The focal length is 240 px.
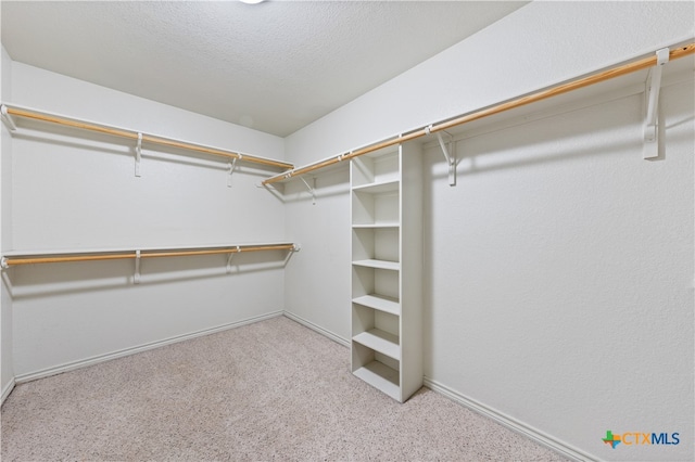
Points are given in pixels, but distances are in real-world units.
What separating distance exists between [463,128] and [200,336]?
3.12 meters

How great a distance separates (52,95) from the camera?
1.95m

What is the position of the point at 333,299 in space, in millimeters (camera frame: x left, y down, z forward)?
(143, 728, 2580)

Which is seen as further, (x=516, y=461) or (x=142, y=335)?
(x=142, y=335)

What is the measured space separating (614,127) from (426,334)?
1582 mm

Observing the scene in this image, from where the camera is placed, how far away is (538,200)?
1351 mm

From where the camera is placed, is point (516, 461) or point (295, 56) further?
point (295, 56)

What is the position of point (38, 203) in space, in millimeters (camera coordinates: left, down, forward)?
(2391, -214, 1891)

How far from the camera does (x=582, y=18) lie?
3.91 feet

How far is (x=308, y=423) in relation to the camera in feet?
4.83

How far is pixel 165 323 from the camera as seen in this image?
8.00 ft

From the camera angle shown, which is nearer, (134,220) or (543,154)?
(543,154)

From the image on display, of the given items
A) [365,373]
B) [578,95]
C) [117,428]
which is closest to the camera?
[578,95]

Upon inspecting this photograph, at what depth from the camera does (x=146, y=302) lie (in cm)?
234

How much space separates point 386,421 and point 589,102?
205 centimetres

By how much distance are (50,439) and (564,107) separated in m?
3.30

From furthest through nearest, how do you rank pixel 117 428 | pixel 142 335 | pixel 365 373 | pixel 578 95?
pixel 142 335
pixel 365 373
pixel 117 428
pixel 578 95

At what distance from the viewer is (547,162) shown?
1320mm

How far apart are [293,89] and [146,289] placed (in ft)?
7.67

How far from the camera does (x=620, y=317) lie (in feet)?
3.69

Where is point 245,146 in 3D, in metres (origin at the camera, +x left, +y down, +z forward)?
(1.25, -1.03, 3.00)

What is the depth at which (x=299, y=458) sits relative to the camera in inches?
49.2

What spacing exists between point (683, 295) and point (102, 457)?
280cm
